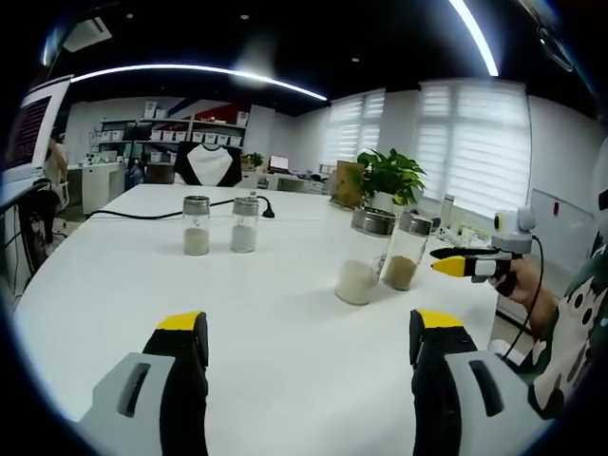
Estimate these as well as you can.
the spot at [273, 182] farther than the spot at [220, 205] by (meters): 3.7
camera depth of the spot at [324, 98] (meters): 3.6
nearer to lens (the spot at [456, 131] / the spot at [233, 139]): spot at [456, 131]
